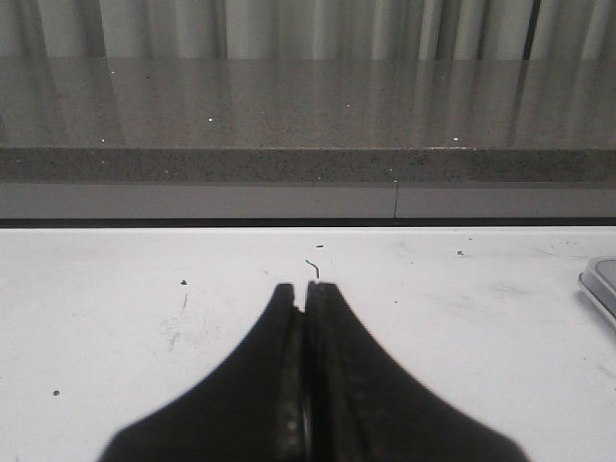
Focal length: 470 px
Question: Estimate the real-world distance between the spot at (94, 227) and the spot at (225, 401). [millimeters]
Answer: 536

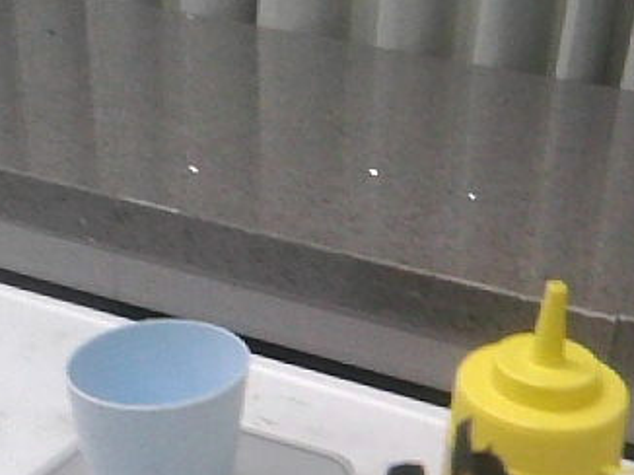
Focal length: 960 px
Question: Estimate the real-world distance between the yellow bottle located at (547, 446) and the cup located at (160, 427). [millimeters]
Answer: 162

